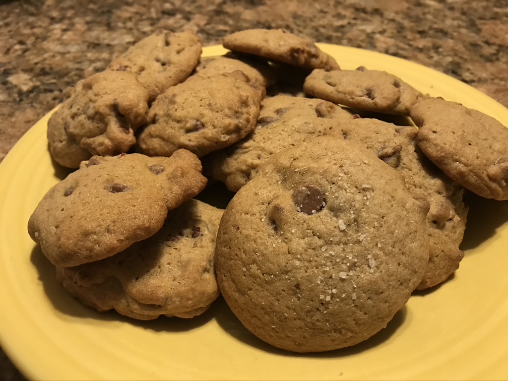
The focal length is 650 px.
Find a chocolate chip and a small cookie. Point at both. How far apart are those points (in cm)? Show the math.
Chocolate chip: pixel (309, 199), depth ≈ 20.3 cm
Small cookie: pixel (320, 246), depth ≈ 19.8 cm
Offset across the image ≈ 1.4 cm
Depth offset = 20.3 - 19.8 = 0.5 cm
Total distance = √(offset across the image² + depth offset²) = √(1.4² + 0.5²) = 1.5 cm
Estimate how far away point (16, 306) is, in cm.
20.9
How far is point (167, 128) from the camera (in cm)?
23.8
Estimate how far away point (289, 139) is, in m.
0.23
